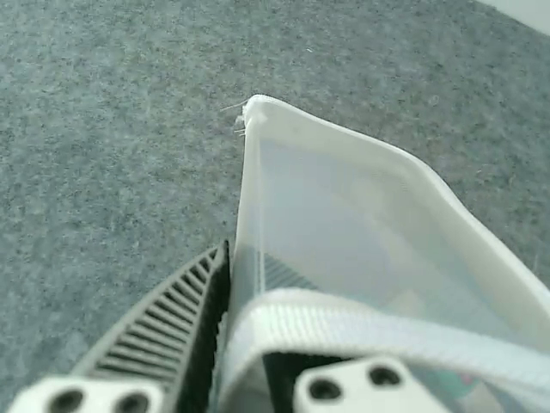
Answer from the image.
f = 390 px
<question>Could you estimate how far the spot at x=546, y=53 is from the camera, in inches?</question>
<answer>15.4 in</answer>
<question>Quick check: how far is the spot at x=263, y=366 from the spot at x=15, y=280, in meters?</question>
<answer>0.195 m</answer>
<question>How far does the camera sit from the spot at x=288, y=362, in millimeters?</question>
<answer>82 mm</answer>
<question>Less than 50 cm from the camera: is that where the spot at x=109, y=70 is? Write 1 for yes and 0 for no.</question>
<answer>1</answer>
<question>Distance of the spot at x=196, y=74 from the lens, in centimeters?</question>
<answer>29.9 cm</answer>
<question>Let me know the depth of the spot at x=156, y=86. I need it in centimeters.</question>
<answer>28.8 cm</answer>
